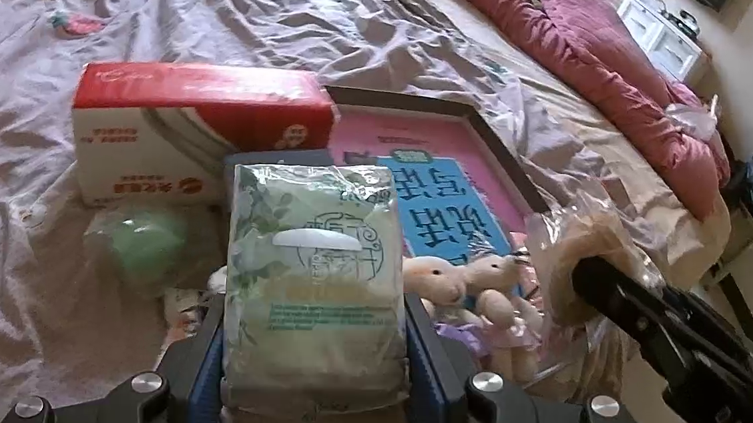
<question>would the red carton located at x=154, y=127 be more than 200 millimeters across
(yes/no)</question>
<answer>no</answer>
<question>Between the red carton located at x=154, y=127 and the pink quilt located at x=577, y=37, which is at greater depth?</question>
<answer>pink quilt</answer>
